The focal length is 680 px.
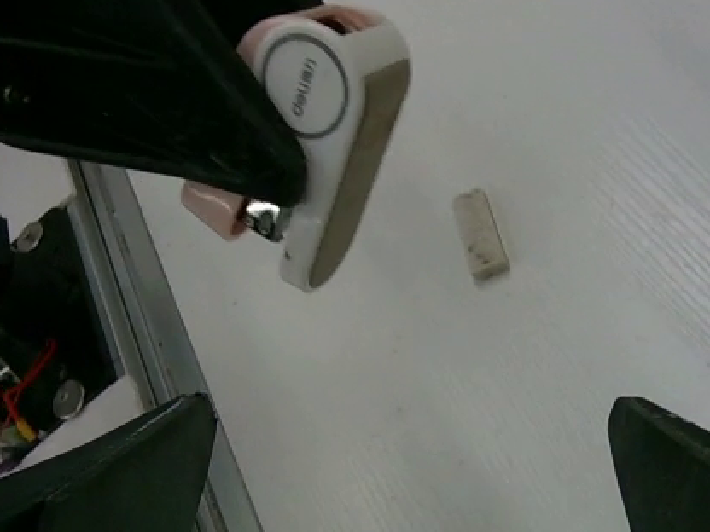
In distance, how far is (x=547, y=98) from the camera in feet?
1.357

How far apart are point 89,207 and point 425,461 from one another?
1.222 ft

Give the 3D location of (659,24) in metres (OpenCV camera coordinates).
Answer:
(0.182, -0.144, 0.398)

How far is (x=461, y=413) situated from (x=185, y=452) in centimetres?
24.0

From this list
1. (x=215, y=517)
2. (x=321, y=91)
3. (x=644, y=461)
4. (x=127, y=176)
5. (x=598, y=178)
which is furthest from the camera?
(x=127, y=176)

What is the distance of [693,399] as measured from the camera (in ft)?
0.986

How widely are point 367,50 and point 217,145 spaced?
3.9 cm

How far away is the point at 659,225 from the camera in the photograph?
34.5cm

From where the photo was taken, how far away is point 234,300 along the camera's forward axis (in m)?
0.466

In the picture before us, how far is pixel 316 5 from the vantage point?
0.172 metres

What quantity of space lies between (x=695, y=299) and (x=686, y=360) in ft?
0.105

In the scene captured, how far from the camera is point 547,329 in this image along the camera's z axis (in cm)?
35.0

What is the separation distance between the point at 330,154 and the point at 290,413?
285 millimetres

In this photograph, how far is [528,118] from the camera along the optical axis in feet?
1.359

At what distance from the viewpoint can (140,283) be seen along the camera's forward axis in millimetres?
519

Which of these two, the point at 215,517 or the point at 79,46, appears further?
the point at 215,517

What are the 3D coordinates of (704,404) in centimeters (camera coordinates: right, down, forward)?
(16.3, 6.5, 29.8)

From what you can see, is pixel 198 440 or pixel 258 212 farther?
pixel 258 212

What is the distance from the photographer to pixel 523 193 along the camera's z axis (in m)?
0.393

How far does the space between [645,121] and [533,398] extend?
17.0 centimetres

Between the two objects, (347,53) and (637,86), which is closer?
(347,53)

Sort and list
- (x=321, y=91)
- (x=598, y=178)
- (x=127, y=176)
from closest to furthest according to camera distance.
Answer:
(x=321, y=91)
(x=598, y=178)
(x=127, y=176)

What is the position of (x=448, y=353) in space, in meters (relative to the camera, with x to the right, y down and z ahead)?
(0.052, 0.049, 0.372)
